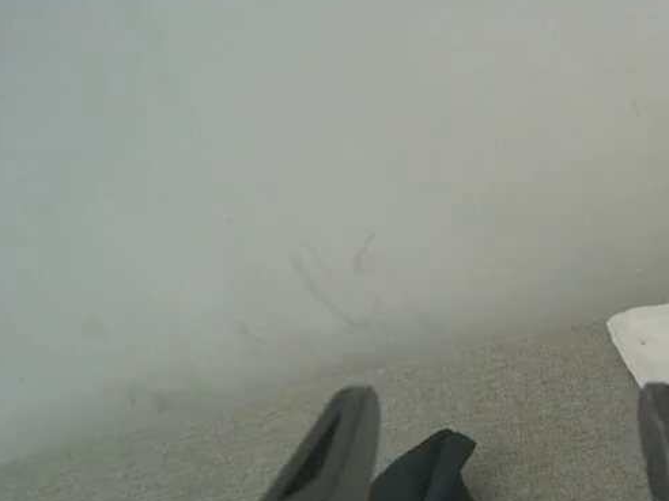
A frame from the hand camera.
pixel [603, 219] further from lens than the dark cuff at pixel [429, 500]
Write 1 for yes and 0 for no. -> 1
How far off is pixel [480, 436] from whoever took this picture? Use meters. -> 0.281 meters
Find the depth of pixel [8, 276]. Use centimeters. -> 46.3 centimeters
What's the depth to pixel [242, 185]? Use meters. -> 0.403 meters
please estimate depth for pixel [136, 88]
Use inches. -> 14.5 inches
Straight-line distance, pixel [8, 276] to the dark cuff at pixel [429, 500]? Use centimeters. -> 31.3 centimeters
